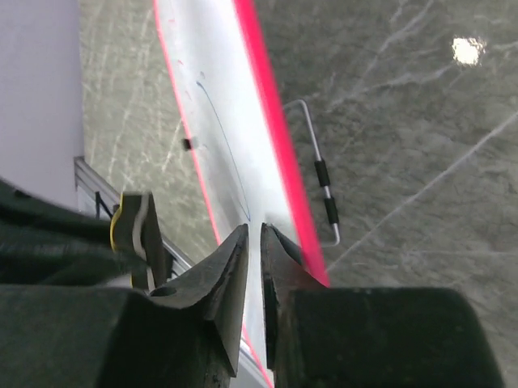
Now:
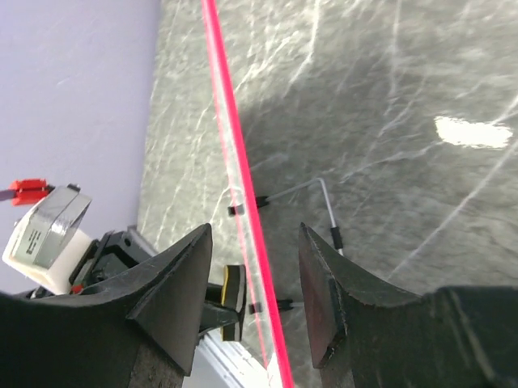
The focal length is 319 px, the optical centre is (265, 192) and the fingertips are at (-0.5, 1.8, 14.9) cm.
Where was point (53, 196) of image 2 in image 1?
out of view
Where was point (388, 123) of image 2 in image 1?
[394, 33]
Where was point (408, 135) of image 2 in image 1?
[420, 50]
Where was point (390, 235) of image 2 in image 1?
[385, 177]
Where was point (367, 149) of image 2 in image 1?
[364, 68]
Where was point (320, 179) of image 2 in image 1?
[303, 103]
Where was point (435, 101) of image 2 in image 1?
[464, 1]
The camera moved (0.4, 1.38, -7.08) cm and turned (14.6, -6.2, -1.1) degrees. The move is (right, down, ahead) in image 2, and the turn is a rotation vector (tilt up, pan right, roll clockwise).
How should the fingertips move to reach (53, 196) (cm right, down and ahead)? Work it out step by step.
In image 1: out of view, so can't triangulate
Depth ≈ 20.7 cm
Right of the camera ≈ -14.0 cm
Down from the camera ≈ 0.3 cm
From the fingertips = (right, down, depth) − fingertips = (-14.0, 0.3, 20.7) − (-0.5, 1.8, 14.9) = (-13.5, -1.5, 5.8) cm
If I closed now, would that point be between the fingertips? no
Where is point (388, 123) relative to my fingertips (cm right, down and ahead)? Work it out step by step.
In image 1: (394, 33)
Lens distortion: small
With the camera's turn undone = (394, 33) rotated by (-14.6, 6.2, 1.1) degrees = (425, 122)
Shift in x = 425 − 388 = 37 px
Pixels from centre = 425 − 265 = 160 px
Depth = (focal length × move right − pixels from centre × move ahead) ÷ shift = (319 × 0.4 − 160 × (-7.08)) ÷ 37 = (127.6 − (-1132.8)) ÷ 37 = 1260.4 ÷ 37 = 34.1 cm
Right of the camera = (x − centre x) × depth ÷ focal length = (388 − 265) × 34.1 ÷ 319 = 13.1 cm
Down from the camera = (y − centre y) × depth ÷ focal length = (123 − 192) × 34.1 ÷ 319 = -7.4 cm
From the fingertips = (right, down, depth) − fingertips = (13.1, -7.4, 34.1) − (-0.5, 1.8, 14.9) = (13.6, -9.2, 19.2) cm
If I closed now, would that point be between the fingertips? no
